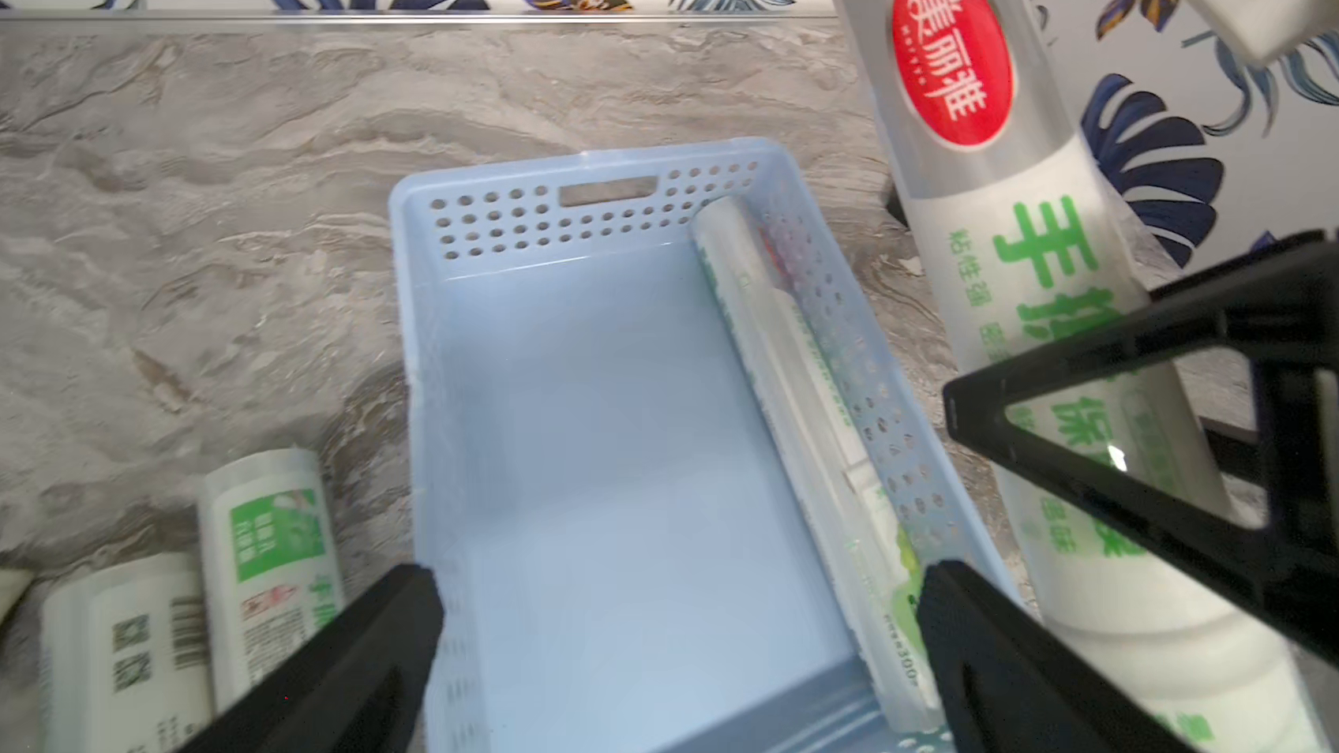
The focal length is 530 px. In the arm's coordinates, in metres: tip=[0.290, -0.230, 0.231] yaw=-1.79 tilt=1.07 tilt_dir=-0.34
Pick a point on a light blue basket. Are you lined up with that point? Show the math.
Light blue basket: at (647, 662)
Spot straight below the gripper: (594, 647)
Gap right in the image ≈ 0.028 m
Gap up in the image ≈ -0.006 m
Image right, in the arm's axes = (cos(yaw), sin(yaw)) = (cos(-1.79), sin(-1.79)) = (-0.217, -0.976)
Image up, in the arm's axes = (-sin(yaw), cos(yaw)) = (0.976, -0.217)
Move = gap right × image right + gap up × image up = 0.028 × (-0.217, -0.976) + (-0.006) × (0.976, -0.217) = (-0.012, -0.026) m
Goal = tip + move = (0.290, -0.230) + (-0.012, -0.026) = (0.278, -0.256) m
Distance to move = √((-0.012)² + (-0.026)²) = 0.029 m
Lined up (within 0.02 m)? 0.029 ≥ 0.02, so no
